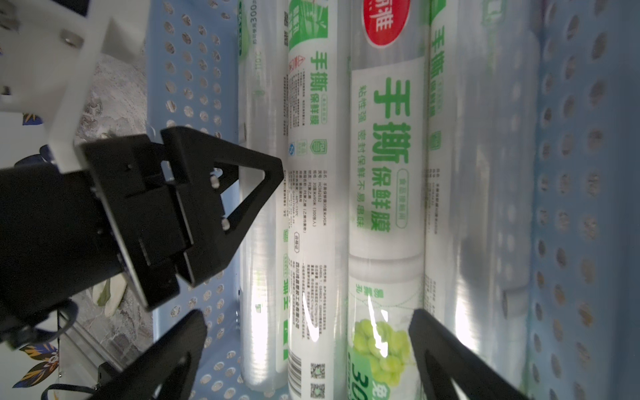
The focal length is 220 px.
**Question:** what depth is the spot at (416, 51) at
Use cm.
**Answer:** 12.3 centimeters

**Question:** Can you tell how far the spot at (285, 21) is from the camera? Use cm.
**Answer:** 16.0 centimeters

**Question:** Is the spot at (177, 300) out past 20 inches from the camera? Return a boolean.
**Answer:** false

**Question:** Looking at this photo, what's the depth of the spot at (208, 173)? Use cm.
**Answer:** 11.6 centimeters

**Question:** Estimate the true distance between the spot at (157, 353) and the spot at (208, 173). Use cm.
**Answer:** 7.3 centimeters

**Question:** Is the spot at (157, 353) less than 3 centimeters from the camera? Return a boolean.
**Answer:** false

